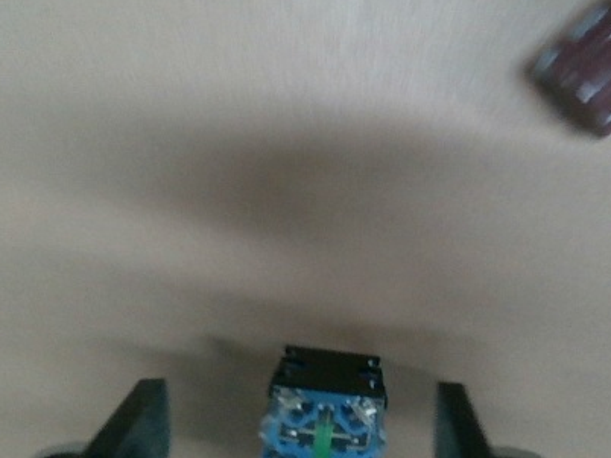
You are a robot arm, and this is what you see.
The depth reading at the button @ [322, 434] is 17 cm.
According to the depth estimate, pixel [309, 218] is 19 cm from the camera.
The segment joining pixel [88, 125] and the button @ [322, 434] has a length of 12 cm.
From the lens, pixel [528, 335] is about 19 cm away.
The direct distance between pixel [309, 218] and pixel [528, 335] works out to 8 cm.
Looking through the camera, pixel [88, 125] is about 19 cm away.
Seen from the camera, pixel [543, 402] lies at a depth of 20 cm.
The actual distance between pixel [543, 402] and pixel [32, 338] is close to 17 cm.
